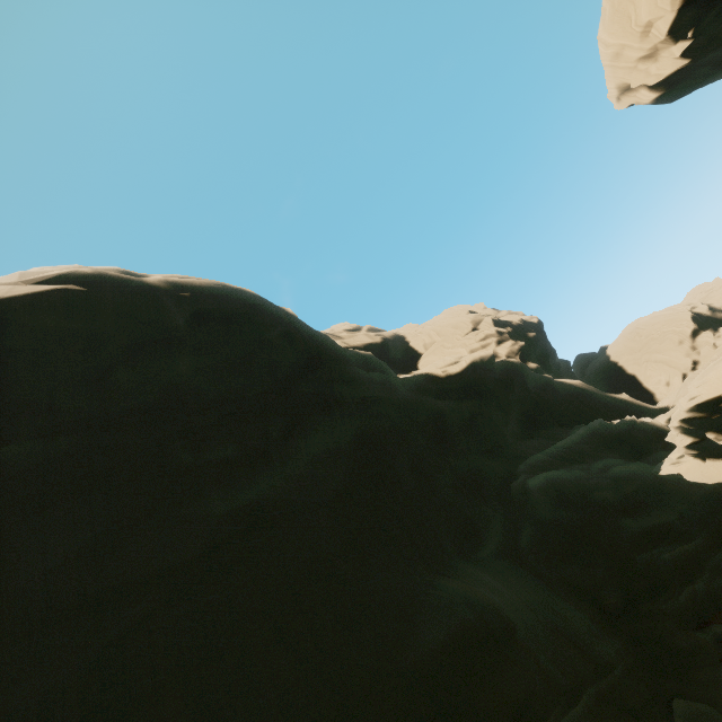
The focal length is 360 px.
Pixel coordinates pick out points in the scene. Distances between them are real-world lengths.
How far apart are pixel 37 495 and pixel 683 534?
26.0 meters

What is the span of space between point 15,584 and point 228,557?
21.8ft

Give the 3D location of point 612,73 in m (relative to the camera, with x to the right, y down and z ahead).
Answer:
(17.08, -19.53, 24.56)

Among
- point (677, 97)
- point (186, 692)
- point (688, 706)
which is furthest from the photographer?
point (677, 97)

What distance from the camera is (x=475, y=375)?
36438 millimetres

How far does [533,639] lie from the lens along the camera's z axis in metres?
14.0

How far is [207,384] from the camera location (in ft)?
72.3

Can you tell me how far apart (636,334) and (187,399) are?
56.9 metres

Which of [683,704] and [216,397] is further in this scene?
[216,397]

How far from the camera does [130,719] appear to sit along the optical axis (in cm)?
1025

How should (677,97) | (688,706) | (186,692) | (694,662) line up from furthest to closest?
(677,97) > (694,662) > (688,706) > (186,692)

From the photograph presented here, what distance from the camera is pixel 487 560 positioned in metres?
20.4

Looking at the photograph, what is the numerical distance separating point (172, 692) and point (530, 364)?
44.4 m

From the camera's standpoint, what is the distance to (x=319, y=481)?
2095 centimetres

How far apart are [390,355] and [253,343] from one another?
3944cm

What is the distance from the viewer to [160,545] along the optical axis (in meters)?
14.6

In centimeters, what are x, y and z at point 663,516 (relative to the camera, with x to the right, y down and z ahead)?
(1320, 676, 1573)

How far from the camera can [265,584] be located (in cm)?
1469

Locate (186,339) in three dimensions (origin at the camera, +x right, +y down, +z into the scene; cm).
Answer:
(-1076, -136, 2228)

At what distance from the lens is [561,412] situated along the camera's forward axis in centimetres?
3800

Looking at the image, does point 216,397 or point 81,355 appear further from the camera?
point 216,397

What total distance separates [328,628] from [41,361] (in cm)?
1728

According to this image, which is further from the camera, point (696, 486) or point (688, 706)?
point (696, 486)
